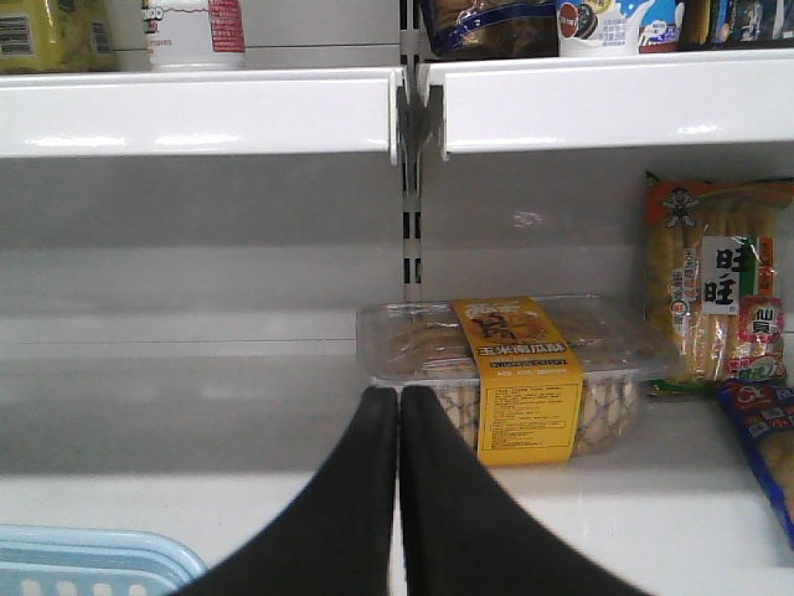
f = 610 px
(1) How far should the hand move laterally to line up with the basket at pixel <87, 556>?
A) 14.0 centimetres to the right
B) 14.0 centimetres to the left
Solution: B) 14.0 centimetres to the left
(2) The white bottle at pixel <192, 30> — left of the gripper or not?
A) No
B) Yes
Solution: B) Yes
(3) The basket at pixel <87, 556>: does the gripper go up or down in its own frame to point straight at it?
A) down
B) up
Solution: A) down
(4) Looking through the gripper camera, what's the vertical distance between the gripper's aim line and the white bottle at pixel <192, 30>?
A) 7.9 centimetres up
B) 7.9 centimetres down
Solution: A) 7.9 centimetres up
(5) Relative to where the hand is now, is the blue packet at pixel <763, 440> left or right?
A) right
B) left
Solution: A) right
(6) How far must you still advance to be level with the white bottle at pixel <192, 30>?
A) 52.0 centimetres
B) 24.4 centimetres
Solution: B) 24.4 centimetres
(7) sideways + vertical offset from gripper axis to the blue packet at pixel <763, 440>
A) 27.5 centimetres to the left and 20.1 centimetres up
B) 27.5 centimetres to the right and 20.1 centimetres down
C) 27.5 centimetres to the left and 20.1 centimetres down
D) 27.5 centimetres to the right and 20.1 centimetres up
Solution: B) 27.5 centimetres to the right and 20.1 centimetres down
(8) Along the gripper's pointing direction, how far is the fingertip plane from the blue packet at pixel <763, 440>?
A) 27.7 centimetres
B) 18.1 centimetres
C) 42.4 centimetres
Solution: A) 27.7 centimetres
